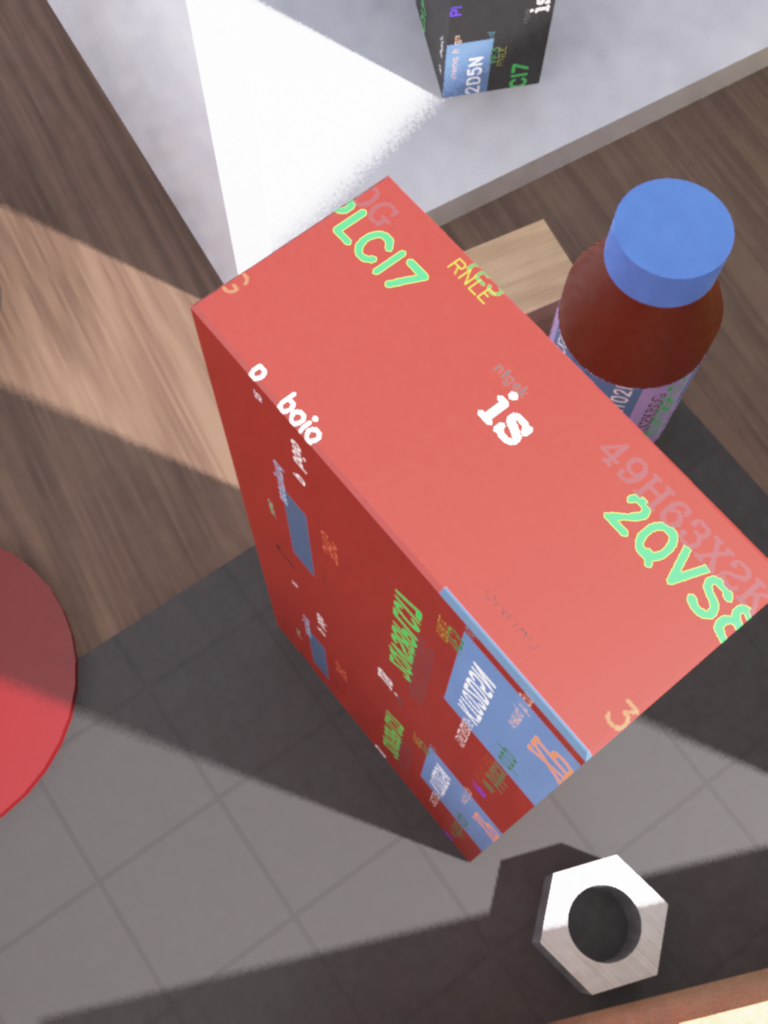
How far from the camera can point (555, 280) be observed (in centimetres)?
36.7

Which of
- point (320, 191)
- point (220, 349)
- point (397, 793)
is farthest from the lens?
point (320, 191)

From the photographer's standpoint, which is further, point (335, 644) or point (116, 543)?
point (116, 543)

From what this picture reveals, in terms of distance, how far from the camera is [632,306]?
0.950 feet

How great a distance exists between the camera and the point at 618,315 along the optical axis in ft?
0.963

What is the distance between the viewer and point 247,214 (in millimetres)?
341

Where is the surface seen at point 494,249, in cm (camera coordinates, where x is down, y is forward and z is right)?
(-8.7, 37.1, 3.7)

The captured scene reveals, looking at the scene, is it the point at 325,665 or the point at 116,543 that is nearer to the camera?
the point at 325,665

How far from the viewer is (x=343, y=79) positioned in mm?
417

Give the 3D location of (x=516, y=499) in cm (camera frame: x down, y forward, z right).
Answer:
(-0.2, 16.6, 2.0)

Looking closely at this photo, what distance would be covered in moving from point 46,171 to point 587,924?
320 mm

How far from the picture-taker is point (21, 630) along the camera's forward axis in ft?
1.136

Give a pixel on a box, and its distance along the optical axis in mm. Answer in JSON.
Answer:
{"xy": [458, 514], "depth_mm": 165}

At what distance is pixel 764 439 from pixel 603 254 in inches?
4.66

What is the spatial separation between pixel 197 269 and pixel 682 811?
245mm

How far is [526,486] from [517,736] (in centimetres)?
4.1

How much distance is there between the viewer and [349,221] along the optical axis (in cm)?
18.4

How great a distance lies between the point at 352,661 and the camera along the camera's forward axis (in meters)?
0.270
